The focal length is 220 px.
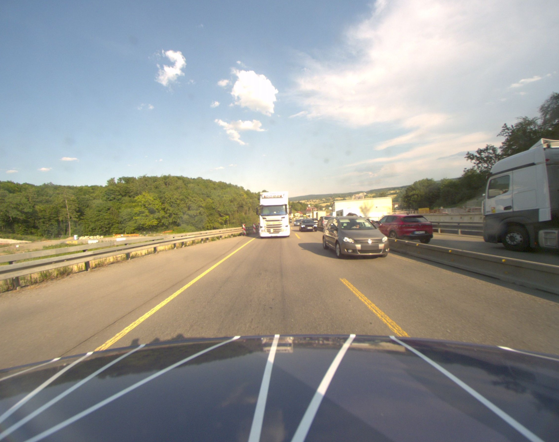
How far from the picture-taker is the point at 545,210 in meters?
7.46

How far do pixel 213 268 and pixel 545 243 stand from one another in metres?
11.2

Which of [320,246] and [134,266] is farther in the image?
[320,246]

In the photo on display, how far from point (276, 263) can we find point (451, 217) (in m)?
69.0

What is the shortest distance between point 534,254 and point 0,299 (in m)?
16.2

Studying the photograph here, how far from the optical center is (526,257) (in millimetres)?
7967

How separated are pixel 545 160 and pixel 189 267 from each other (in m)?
12.8

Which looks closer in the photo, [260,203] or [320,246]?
[320,246]

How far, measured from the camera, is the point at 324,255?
32.0 ft

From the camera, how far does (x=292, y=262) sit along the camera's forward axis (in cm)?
829

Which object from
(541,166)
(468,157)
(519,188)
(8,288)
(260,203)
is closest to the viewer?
(8,288)

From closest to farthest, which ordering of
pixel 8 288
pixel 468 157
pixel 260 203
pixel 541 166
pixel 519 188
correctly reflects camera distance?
1. pixel 8 288
2. pixel 541 166
3. pixel 519 188
4. pixel 260 203
5. pixel 468 157

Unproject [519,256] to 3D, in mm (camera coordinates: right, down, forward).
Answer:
(8696, 1279, 8211)

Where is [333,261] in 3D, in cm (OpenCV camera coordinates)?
(198, 150, 830)

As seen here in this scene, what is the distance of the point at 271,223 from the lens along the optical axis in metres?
17.7

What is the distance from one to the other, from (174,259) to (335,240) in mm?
7140

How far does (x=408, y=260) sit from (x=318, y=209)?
5496 centimetres

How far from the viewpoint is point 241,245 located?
14.5 meters

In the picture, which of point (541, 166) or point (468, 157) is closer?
point (541, 166)

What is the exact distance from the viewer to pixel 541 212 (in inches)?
299

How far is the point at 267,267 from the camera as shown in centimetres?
774

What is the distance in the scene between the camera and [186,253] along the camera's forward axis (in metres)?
11.8

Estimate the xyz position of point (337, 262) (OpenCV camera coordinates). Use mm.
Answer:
(2080, 1494, 8102)
